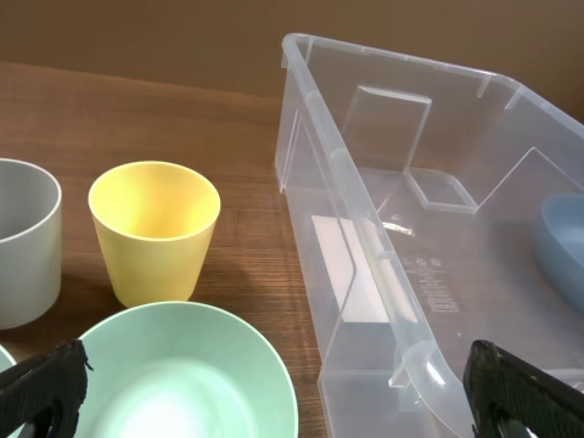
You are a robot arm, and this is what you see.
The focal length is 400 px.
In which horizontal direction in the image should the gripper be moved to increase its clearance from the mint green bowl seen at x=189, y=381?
right
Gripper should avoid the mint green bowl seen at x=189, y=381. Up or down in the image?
up
